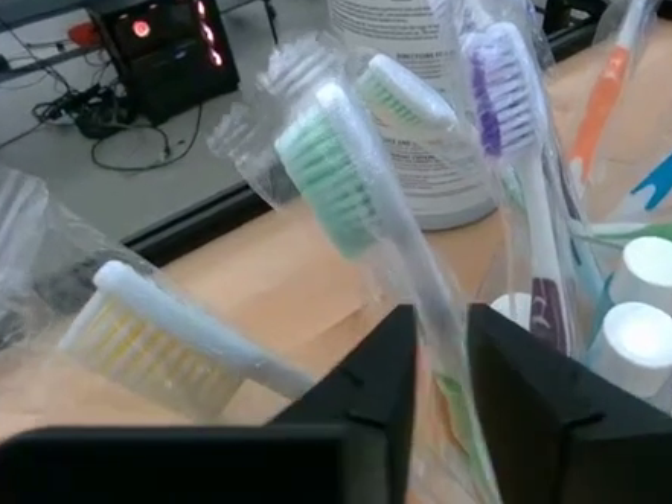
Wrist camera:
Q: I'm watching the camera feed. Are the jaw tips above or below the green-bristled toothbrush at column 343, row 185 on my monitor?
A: below
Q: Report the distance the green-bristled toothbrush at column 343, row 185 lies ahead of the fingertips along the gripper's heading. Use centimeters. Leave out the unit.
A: 1.3
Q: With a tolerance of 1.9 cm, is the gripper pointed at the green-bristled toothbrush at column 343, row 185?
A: no
